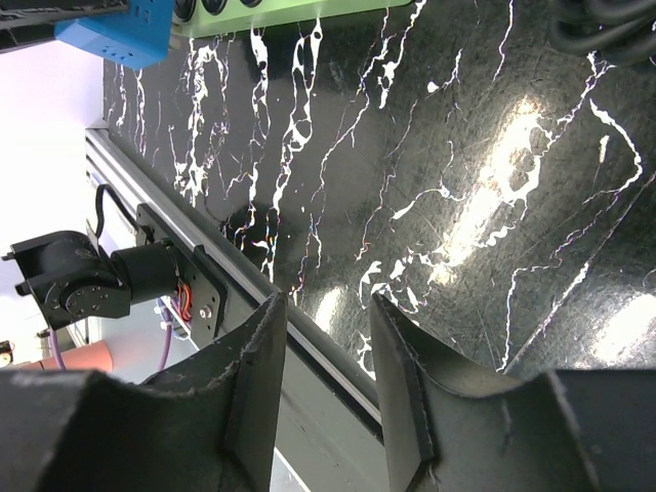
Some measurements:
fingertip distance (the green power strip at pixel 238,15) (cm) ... 23.0
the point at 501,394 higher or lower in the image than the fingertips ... lower
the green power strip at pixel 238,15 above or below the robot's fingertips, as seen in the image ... above
